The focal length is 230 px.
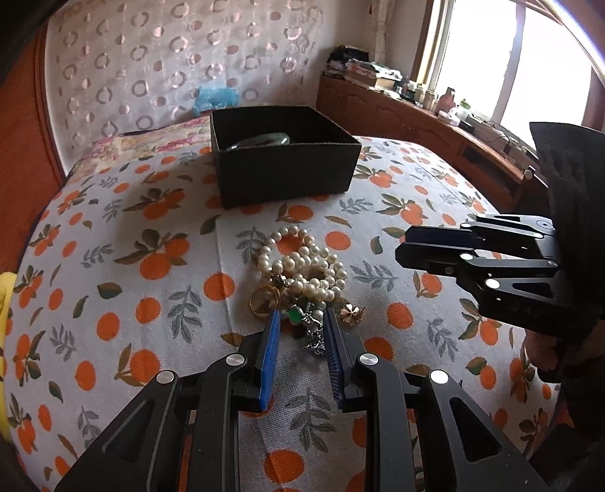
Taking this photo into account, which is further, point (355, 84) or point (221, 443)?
point (355, 84)

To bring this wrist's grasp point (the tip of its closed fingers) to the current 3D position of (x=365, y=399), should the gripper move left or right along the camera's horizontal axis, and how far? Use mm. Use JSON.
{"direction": "right", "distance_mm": 21}

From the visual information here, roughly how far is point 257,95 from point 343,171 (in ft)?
6.57

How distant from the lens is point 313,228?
0.630ft

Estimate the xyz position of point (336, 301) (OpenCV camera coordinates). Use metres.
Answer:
(0.023, 0.029, 0.151)

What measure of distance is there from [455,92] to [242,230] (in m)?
1.75

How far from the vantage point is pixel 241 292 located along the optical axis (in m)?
0.15

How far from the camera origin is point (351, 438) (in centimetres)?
9.6

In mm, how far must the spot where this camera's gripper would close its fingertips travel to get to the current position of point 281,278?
26

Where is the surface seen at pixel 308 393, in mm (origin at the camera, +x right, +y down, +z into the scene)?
(3, 74, 111)

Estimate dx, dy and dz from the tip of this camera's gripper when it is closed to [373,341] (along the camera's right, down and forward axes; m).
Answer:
(0.045, 0.018, 0.005)

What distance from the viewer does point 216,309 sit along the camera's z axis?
0.445ft

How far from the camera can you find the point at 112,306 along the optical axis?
0.12 meters

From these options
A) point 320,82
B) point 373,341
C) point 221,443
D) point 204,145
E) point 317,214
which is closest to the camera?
point 221,443

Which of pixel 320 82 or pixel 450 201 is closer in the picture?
pixel 450 201

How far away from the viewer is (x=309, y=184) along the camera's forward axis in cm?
20.6

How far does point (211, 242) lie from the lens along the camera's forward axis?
168 mm

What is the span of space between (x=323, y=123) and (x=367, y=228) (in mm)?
137

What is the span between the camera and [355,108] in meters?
1.55

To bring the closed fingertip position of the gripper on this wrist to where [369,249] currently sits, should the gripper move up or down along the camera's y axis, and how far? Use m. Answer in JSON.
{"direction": "up", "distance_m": 0.041}

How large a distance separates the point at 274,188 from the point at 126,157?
109.3 centimetres

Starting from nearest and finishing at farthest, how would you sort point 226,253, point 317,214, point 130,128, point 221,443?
point 221,443 < point 226,253 < point 317,214 < point 130,128

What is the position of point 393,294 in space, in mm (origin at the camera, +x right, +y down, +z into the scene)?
(67, 27, 161)

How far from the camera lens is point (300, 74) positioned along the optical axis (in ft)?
5.31

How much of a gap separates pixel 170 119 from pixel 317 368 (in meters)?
2.12

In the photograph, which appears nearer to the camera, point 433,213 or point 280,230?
point 280,230

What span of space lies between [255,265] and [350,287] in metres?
0.07
